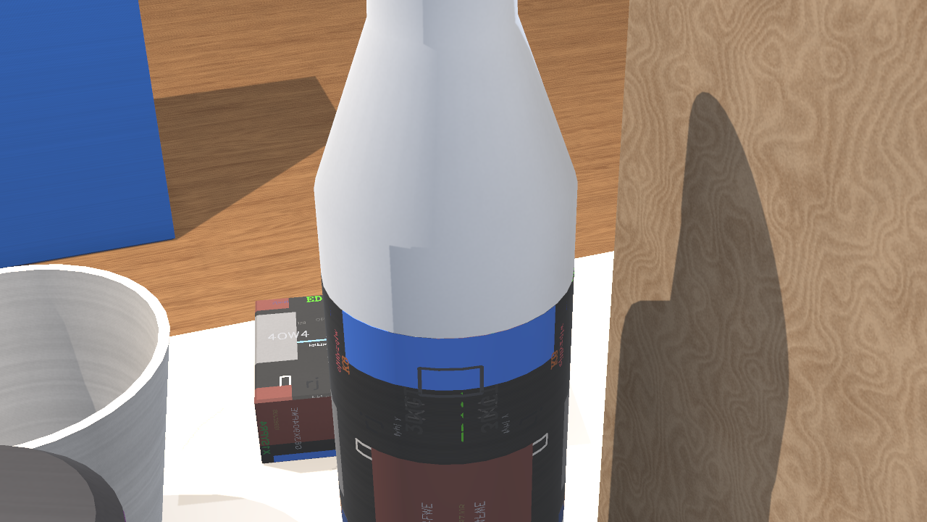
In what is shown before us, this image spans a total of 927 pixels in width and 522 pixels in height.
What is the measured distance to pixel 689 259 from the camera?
0.283 metres

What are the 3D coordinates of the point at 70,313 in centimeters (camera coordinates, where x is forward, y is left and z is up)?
(36.6, 11.7, -1.6)

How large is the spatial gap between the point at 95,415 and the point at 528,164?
0.128m

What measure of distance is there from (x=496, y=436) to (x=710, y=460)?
0.054 m

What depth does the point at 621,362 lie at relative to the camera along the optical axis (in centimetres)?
32.7

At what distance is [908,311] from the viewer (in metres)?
0.219

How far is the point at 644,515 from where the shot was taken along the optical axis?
0.336 m

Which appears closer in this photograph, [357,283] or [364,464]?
[357,283]

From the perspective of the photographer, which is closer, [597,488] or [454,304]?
[454,304]

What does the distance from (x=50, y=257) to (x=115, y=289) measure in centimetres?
141.1

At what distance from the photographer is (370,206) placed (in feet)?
0.845

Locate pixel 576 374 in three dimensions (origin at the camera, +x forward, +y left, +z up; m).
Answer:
(0.446, -0.041, -0.041)

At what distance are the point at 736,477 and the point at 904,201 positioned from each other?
0.096m

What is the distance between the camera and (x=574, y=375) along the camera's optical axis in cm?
44.5

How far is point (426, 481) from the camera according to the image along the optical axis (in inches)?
11.38

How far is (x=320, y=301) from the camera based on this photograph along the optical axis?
1.444ft

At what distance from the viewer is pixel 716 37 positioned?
0.831ft

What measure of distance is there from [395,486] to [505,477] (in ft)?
0.086

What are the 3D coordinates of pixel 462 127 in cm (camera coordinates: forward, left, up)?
(25.0, 0.0, 2.7)

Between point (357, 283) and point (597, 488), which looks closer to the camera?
point (357, 283)

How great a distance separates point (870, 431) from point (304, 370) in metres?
0.213

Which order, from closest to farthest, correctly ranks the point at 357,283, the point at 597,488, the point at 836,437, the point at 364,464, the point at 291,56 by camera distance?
the point at 836,437
the point at 357,283
the point at 364,464
the point at 597,488
the point at 291,56

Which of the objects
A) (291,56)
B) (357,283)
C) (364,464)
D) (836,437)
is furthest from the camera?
(291,56)
